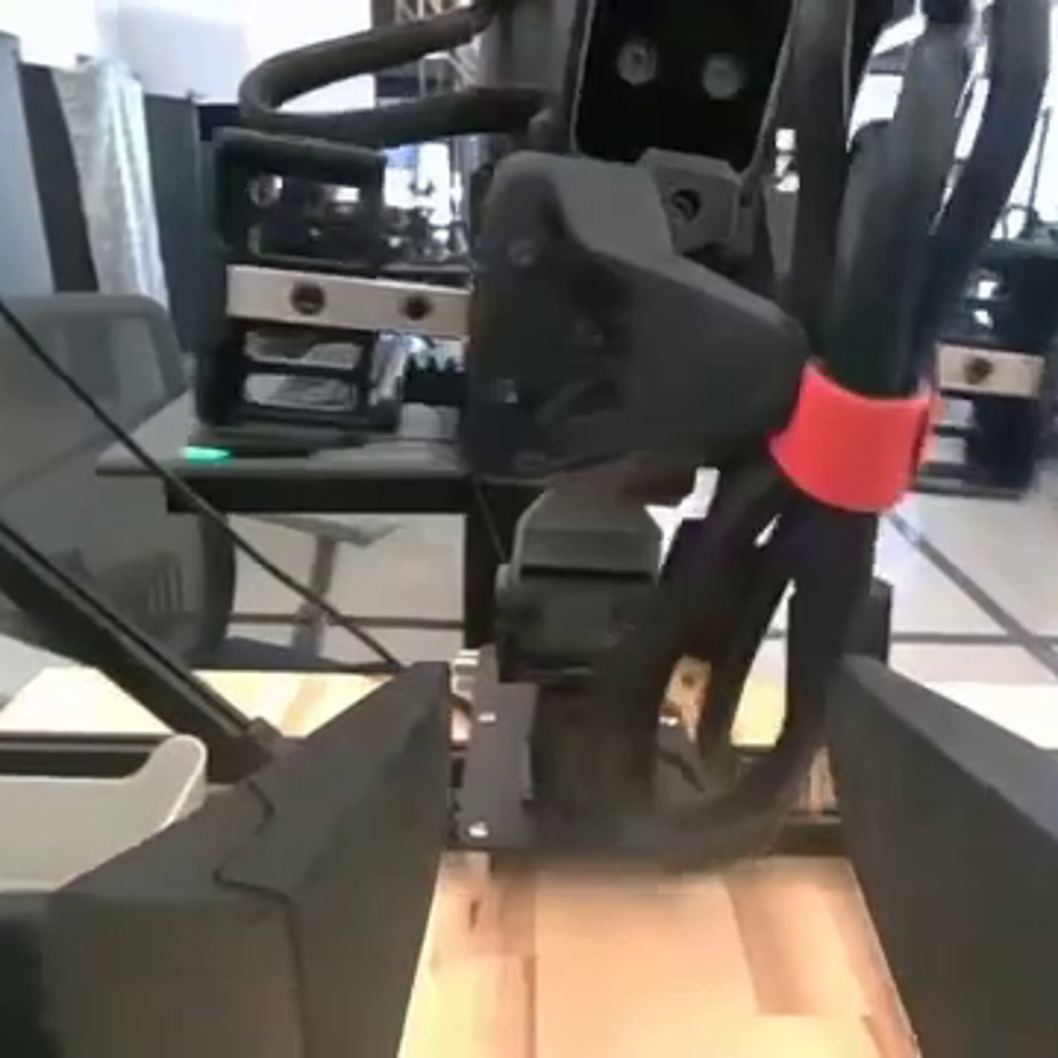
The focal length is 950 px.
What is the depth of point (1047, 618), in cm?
281.6
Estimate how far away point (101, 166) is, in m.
4.560
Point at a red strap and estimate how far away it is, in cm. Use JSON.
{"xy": [847, 445], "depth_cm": 12.9}
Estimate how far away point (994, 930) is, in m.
0.073
